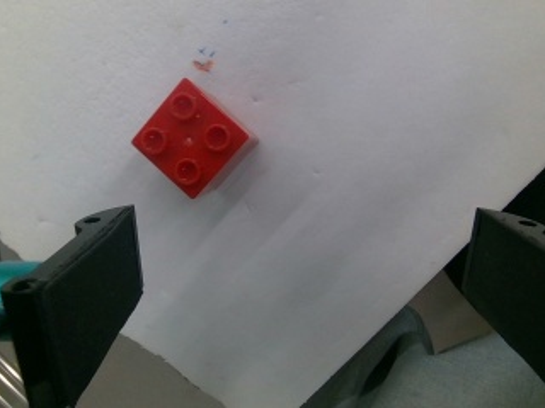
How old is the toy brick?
The photo can't show how old the toy brick is.
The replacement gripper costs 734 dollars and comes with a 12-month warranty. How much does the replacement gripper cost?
The replacement gripper costs 734 dollars.
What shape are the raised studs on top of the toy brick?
Round
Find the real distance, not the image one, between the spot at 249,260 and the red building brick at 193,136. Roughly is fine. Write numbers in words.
Sixty-three millimetres
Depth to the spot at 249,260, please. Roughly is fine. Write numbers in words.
One hundred sixty-three millimetres
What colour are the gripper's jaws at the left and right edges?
Black
